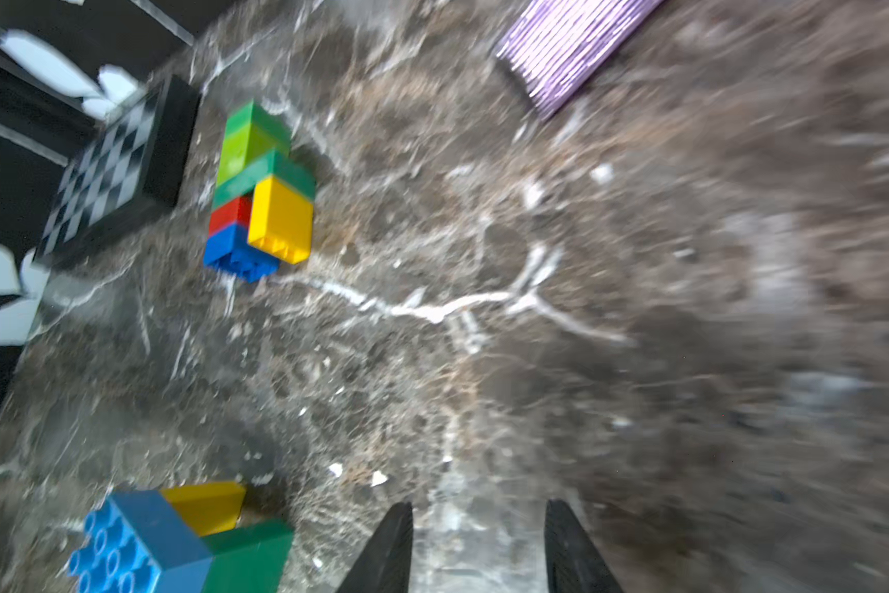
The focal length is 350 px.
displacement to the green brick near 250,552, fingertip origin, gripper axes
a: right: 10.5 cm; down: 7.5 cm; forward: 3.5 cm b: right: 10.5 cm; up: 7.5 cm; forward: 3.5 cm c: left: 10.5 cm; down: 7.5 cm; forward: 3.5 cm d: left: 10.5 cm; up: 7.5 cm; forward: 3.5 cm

c

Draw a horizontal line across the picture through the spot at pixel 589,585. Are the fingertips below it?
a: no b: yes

a

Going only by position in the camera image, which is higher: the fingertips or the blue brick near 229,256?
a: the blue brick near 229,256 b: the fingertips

a

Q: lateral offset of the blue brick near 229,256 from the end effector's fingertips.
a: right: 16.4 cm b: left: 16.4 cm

b

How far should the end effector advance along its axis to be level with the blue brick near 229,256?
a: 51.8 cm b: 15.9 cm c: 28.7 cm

b

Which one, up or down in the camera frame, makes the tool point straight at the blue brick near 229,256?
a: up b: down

a

